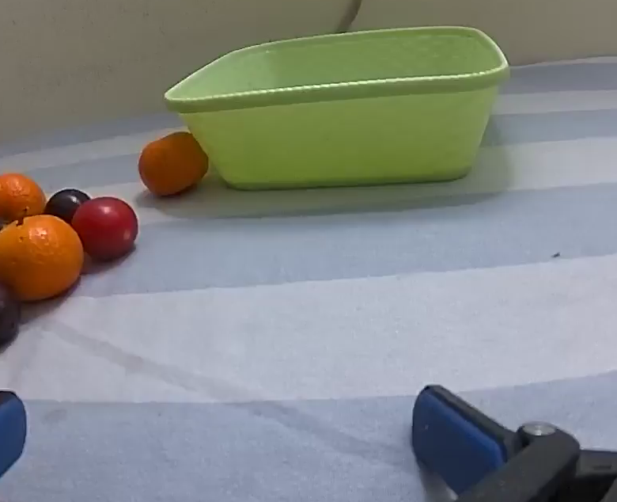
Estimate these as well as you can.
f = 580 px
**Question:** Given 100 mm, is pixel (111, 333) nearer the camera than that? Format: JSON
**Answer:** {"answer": false}

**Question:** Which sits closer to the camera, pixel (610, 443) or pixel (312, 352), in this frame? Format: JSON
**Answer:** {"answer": "pixel (610, 443)"}

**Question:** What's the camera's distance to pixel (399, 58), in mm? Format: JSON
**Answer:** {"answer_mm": 396}

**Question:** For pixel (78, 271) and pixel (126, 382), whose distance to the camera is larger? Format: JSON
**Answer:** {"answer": "pixel (78, 271)"}

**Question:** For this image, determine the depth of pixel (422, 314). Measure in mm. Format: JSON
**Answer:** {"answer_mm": 195}

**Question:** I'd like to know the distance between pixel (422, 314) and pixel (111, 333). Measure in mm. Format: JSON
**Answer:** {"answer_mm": 111}

